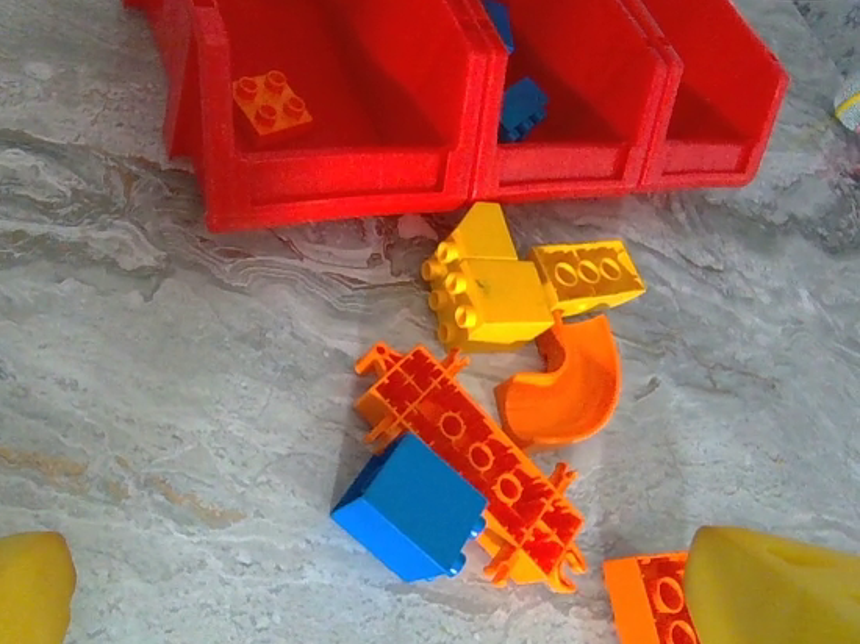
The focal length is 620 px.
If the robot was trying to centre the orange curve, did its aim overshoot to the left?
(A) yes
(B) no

A

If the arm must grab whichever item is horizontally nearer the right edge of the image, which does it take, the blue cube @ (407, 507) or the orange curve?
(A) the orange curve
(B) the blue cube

A

